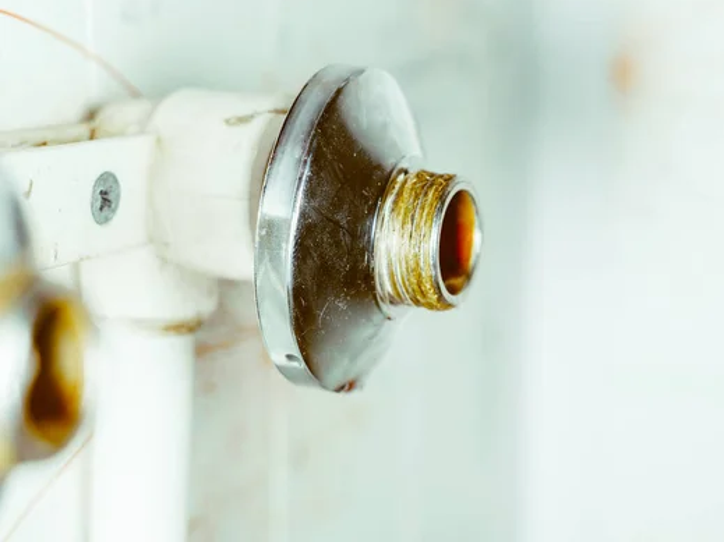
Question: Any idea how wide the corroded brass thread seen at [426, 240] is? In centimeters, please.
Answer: To grasp the corroded brass thread seen at [426, 240], the gripper must open about 2.5 centimeters.

